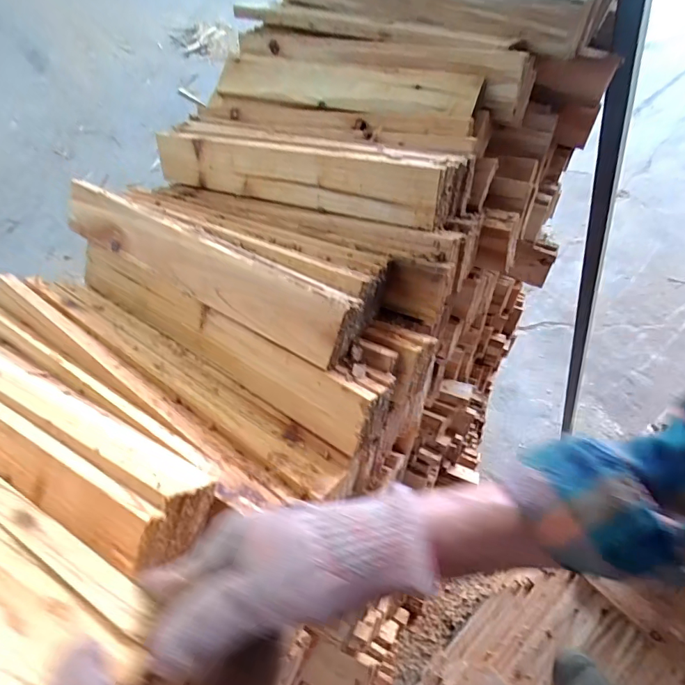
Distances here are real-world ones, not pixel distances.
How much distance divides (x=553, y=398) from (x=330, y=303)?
223.4cm

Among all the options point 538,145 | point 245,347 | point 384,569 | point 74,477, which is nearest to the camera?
point 384,569

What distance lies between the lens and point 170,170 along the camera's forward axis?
2.446 ft

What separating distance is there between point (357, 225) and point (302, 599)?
1.520 feet

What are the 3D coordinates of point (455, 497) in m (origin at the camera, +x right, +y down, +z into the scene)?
(0.064, 0.087, 0.250)

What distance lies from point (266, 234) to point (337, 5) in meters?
0.505

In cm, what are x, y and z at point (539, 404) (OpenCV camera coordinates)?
(103.6, 32.5, 233.6)

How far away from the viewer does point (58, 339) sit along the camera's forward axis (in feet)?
1.731

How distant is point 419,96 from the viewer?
63.2cm

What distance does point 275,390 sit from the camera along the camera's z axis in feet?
1.672

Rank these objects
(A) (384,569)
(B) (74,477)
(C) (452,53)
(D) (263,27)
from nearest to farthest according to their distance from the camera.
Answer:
(A) (384,569)
(B) (74,477)
(C) (452,53)
(D) (263,27)

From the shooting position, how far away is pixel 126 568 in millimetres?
322

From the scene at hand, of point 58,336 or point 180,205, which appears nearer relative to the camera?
point 58,336

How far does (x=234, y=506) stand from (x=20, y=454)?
18.5 cm

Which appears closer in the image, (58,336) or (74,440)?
(74,440)

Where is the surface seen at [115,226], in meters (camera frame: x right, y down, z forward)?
(-0.308, -0.158, 0.604)

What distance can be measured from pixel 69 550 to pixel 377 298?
37.2cm

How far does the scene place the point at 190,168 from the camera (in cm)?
71.7

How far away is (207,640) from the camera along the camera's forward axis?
0.645 feet

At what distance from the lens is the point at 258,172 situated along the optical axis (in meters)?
0.643

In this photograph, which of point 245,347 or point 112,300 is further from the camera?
point 112,300

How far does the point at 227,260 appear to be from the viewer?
0.516 meters

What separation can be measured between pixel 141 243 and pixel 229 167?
18.5 cm
